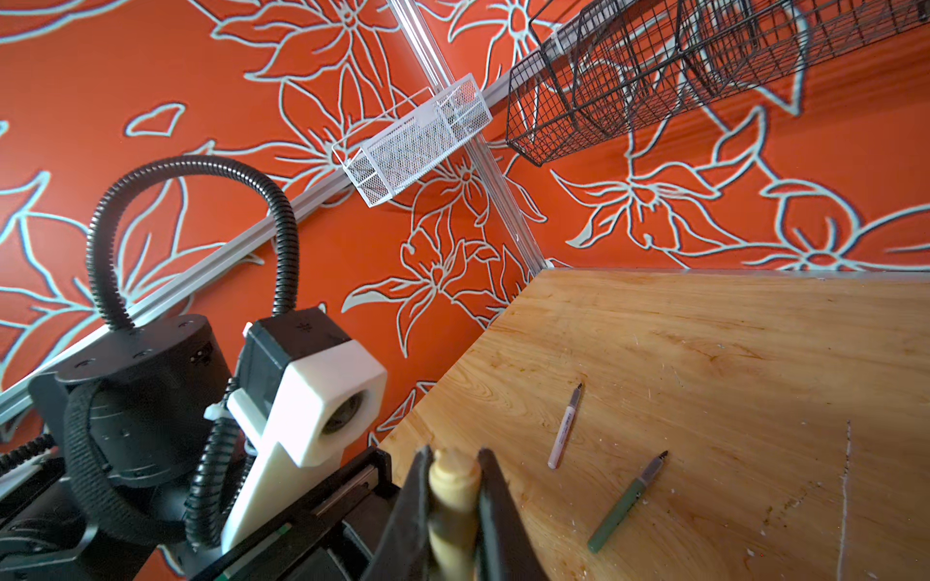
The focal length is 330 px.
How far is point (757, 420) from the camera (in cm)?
32.2
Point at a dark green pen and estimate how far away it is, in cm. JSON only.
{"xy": [615, 517], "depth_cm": 32.0}
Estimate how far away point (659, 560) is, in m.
0.283
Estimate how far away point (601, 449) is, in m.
0.386
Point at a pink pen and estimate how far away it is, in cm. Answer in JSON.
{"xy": [576, 394], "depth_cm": 46.1}
